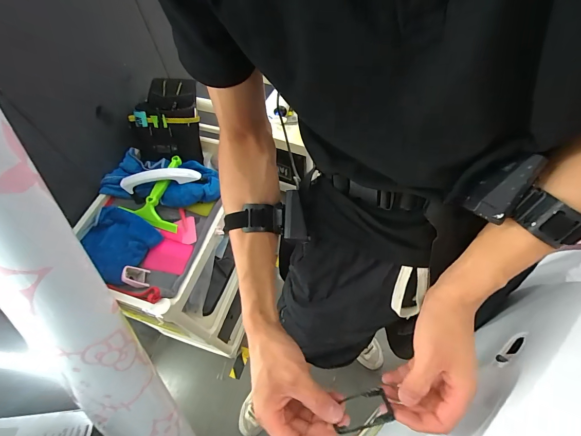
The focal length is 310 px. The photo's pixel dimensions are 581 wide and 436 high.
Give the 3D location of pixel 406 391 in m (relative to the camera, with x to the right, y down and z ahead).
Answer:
(0.116, 0.173, 0.305)

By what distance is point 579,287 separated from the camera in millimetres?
347

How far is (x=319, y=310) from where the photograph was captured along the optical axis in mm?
518

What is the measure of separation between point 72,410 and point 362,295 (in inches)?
37.00

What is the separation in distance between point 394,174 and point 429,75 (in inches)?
3.91

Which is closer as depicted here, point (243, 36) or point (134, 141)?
point (243, 36)

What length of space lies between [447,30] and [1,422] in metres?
1.043

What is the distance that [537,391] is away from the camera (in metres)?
0.268

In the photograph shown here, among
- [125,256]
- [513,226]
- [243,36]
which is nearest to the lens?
[243,36]

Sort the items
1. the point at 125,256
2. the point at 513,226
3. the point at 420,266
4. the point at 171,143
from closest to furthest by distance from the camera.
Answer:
the point at 513,226 < the point at 420,266 < the point at 125,256 < the point at 171,143

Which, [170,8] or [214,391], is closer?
[170,8]

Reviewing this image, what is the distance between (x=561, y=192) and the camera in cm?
27.1

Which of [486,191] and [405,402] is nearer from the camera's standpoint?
[486,191]

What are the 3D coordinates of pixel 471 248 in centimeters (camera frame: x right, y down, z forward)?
(19.0, 3.2, 32.1)

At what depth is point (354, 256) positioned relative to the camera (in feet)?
1.332

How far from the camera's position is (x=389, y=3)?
20.4 centimetres

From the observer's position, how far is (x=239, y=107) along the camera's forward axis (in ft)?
1.146

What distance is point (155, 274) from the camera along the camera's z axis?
0.686 metres

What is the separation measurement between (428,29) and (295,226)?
24.7 centimetres

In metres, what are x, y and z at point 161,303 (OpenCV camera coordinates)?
(-0.264, 0.175, 0.623)

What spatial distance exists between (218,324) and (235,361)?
38.5cm

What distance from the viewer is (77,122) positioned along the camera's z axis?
669 mm

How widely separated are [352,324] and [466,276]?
0.246 metres
